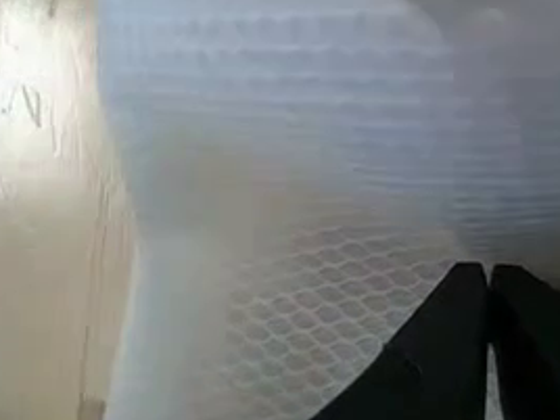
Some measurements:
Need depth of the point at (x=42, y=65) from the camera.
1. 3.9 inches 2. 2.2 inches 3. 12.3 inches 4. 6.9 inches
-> 4
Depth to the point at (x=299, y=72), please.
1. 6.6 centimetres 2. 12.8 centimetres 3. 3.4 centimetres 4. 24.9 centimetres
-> 2
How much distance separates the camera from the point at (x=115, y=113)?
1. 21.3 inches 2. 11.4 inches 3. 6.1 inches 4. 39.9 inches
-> 3
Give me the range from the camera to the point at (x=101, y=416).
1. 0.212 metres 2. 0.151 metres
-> 2
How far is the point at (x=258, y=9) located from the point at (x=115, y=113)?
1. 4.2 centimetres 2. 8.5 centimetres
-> 1
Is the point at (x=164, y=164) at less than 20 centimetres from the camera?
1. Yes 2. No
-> 1
